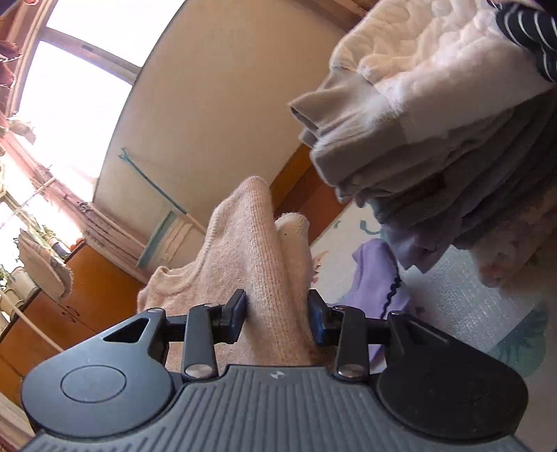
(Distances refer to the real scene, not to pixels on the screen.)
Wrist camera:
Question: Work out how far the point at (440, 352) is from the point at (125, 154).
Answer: As the crow flies, the point at (440, 352) to the point at (125, 154) is 1.53 metres.

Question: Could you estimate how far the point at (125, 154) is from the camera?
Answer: The distance between the lens and the point at (125, 154) is 1.22 metres.

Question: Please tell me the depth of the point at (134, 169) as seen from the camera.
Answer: The distance from the camera to the point at (134, 169) is 1.25 metres.

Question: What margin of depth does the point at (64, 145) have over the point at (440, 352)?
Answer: Compared with the point at (440, 352), the point at (64, 145) is farther from the lens by 1.22 metres.

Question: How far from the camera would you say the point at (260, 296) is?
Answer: The picture puts the point at (260, 296) at a depth of 0.12 metres.

